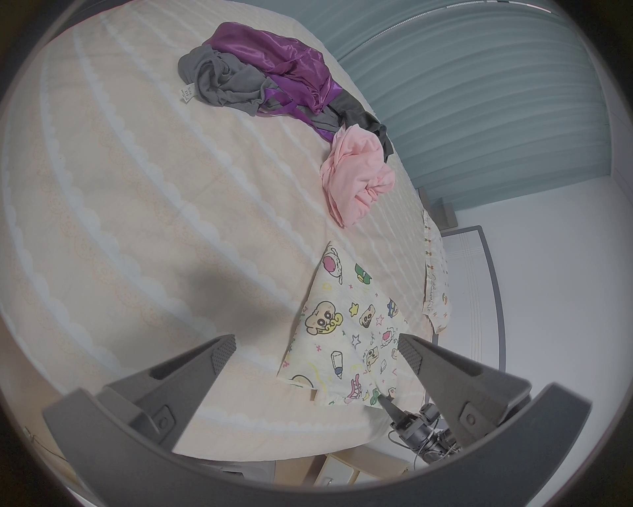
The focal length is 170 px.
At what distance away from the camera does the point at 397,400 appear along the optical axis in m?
0.42

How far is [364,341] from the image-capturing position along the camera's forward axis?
0.25 metres

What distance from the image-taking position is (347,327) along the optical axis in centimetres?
21.4

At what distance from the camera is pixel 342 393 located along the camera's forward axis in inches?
7.18

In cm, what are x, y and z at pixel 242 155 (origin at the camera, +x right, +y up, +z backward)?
(-9.6, 12.9, -19.5)

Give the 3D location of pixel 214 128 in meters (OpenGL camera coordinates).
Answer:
(-0.130, 0.160, -0.168)

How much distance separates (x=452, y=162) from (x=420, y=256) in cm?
102.0

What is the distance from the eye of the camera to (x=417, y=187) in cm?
142.8

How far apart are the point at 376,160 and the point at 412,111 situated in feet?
4.15

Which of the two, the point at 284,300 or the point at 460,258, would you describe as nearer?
the point at 284,300

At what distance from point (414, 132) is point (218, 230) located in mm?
1535

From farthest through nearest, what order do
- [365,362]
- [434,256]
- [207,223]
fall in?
[434,256]
[365,362]
[207,223]

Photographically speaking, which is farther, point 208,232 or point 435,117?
point 435,117

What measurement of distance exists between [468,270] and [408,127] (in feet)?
3.80

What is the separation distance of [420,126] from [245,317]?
5.167ft

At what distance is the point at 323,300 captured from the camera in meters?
0.21

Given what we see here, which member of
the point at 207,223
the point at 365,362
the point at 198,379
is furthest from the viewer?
the point at 365,362

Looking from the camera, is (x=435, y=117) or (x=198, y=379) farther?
(x=435, y=117)

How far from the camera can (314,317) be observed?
197 millimetres

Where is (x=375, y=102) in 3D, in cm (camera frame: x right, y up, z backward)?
(44.6, 111.9, -96.5)

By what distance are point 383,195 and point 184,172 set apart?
55.9 cm

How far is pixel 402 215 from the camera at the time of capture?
677 mm

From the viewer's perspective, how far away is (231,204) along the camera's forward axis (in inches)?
7.04
